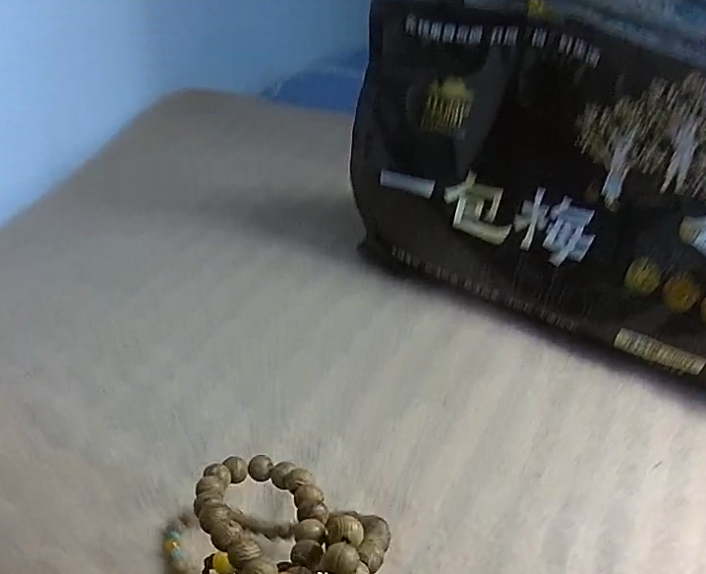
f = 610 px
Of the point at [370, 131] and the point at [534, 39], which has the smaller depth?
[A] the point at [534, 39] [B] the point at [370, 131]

A

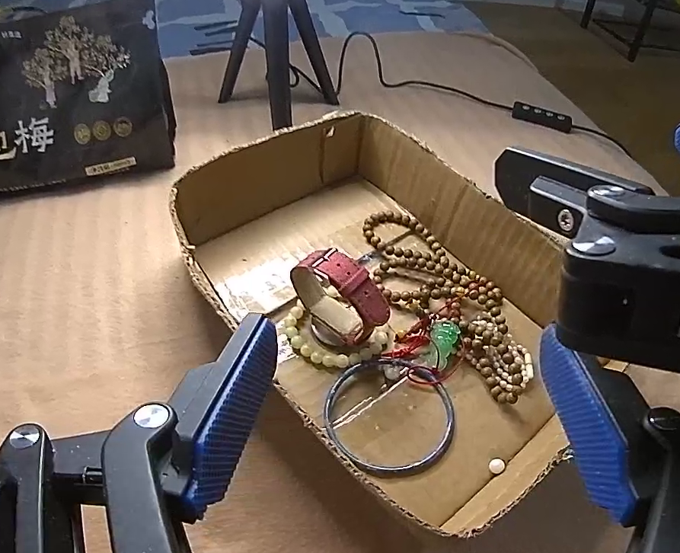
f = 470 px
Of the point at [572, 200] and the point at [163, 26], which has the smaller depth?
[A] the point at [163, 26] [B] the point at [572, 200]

B

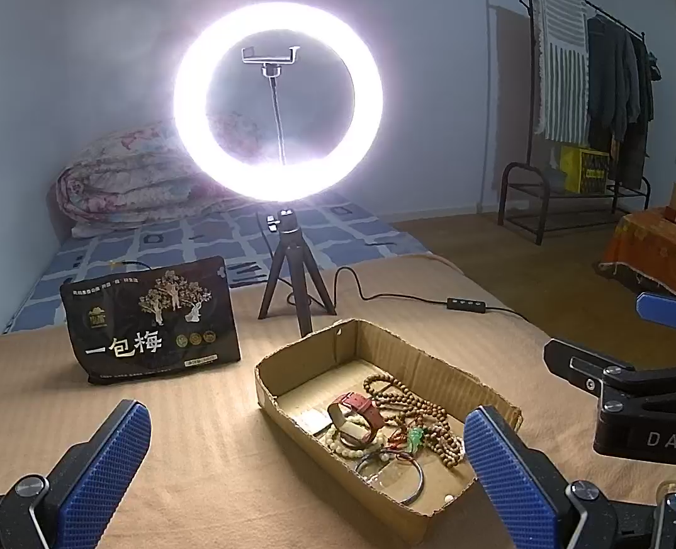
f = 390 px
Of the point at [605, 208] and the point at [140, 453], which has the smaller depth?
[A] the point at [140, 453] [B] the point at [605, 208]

A

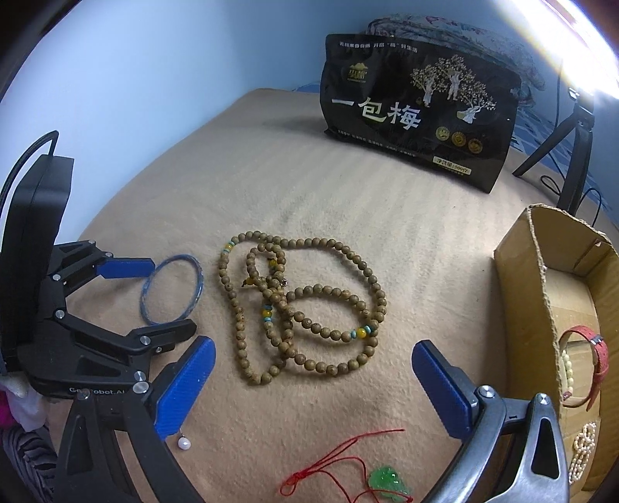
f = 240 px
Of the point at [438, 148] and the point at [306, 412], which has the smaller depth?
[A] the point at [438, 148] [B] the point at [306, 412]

B

